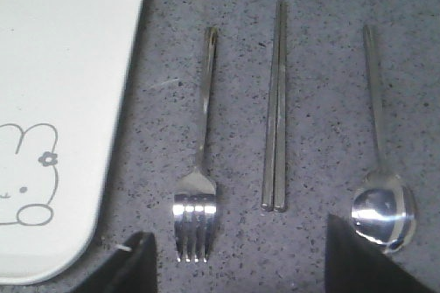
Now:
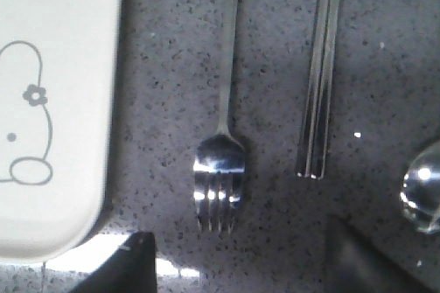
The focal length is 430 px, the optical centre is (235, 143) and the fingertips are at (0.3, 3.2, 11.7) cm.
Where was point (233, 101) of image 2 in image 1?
[207, 156]
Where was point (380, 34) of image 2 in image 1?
[319, 110]
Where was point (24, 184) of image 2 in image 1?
[28, 225]
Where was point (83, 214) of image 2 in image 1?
[75, 245]
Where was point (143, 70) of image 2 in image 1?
[136, 140]
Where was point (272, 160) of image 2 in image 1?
[241, 199]
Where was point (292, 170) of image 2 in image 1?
[259, 206]
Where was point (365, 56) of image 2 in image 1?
[309, 124]
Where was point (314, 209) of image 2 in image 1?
[280, 237]
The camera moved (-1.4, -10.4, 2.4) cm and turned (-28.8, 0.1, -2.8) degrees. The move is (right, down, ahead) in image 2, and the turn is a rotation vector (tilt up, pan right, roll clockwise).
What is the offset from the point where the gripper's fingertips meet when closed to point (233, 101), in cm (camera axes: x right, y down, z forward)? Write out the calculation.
Match in image 1: (207, 156)
Lens distortion: small
With the camera's turn undone = (207, 156) rotated by (28.8, -0.1, 2.8) degrees = (208, -78)
Shift in y = -78 − 101 = -179 px
Pixels from centre = -78 − 143 = -221 px
Depth = (focal length × move down − pixels from centre × move ahead) ÷ shift = (430 × (-10.4) − (-221) × 2.4) ÷ (-179) = (-4472 − (-530.4)) ÷ (-179) = -3941.6 ÷ (-179) = 22.0 cm
Right of the camera = (x − centre x) × depth ÷ focal length = (233 − 235) × 22.0 ÷ 430 = -0.1 cm
Down from the camera = (y − centre y) × depth ÷ focal length = (101 − 143) × 22.0 ÷ 430 = -2.1 cm
Offset = (right, down, depth) − fingertips = (-0.1, -2.1, 22.0) − (0.3, 3.2, 11.7) = (-0.4, -5.3, 10.3) cm
Between the fingers? no
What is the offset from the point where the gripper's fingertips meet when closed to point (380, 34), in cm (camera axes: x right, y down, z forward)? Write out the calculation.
Match in image 1: (319, 110)
Lens distortion: small
With the camera's turn undone = (319, 110) rotated by (28.8, -0.1, 2.8) degrees = (342, -133)
Shift in y = -133 − 34 = -167 px
Pixels from centre = -133 − 143 = -276 px
Depth = (focal length × move down − pixels from centre × move ahead) ÷ shift = (430 × (-10.4) − (-276) × 2.4) ÷ (-167) = (-4472 − (-662.4)) ÷ (-167) = -3809.6 ÷ (-167) = 22.8 cm
Right of the camera = (x − centre x) × depth ÷ focal length = (380 − 235) × 22.8 ÷ 430 = 7.7 cm
Down from the camera = (y − centre y) × depth ÷ focal length = (34 − 143) × 22.8 ÷ 430 = -5.8 cm
Offset = (right, down, depth) − fingertips = (7.7, -5.8, 22.8) − (0.3, 3.2, 11.7) = (7.4, -9.0, 11.1) cm
Between the fingers? no
